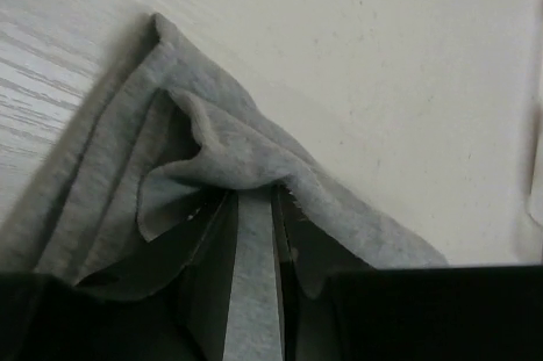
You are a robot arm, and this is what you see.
Distance from the fingertips to the grey cloth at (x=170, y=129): 0.034m.
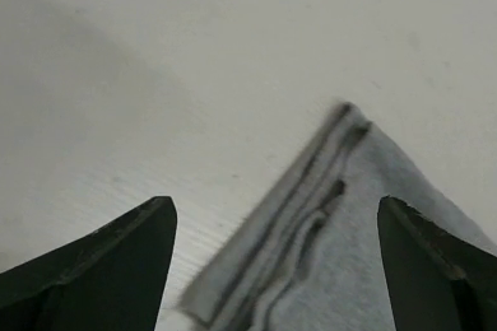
Distance from the fingertips to the grey cloth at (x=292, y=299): 0.152m.
